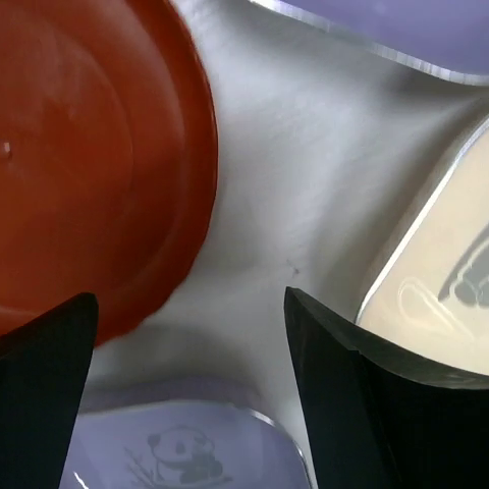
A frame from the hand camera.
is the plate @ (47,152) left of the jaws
yes
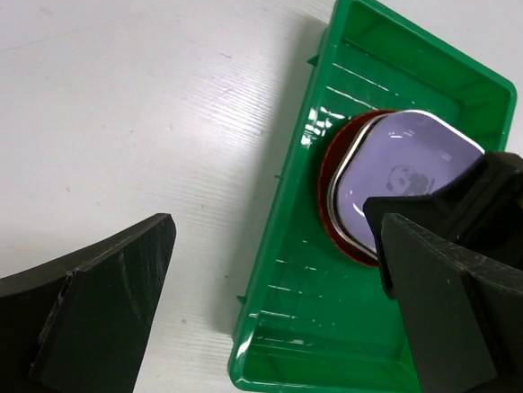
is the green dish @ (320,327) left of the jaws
no
